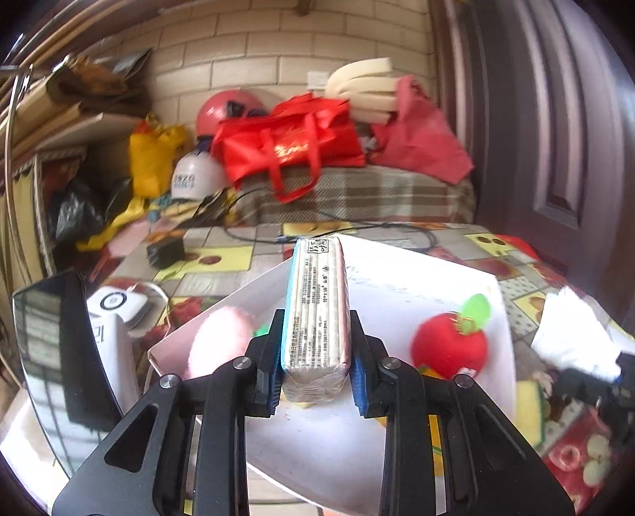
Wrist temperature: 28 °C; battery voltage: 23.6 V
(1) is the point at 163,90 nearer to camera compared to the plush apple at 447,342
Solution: no
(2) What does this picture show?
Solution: A black two-fingered gripper is holding a small wrapped pack over a white tray of soft toys on a cluttered table.
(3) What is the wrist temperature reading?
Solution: The wrist temperature is 28 °C.
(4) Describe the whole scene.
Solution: A black gripper holds a small plastic-wrapped pack above a white tray containing soft toys, on a table with a colorful patterned cover. A phone and a white device with a cable are on the left, and a crumpled white tissue is on the right. Behind the table are red bags, helmets and a yellow bag against a pale brick wall, next to a dark door.
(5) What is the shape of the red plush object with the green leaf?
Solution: Roughly round
